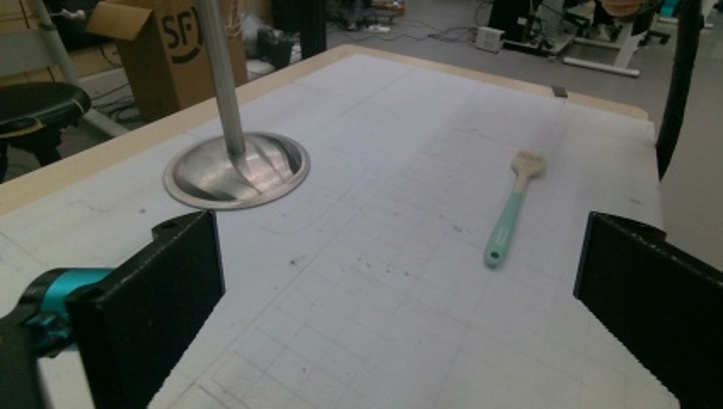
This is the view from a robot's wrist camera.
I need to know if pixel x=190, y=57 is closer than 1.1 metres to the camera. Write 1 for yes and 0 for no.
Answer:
0
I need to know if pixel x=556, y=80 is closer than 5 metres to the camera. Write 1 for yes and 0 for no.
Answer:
1
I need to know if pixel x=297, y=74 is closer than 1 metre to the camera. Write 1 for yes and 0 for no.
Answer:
1
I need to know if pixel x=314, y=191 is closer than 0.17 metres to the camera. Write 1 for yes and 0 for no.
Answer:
0
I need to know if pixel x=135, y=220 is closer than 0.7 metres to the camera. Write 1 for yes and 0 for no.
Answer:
1
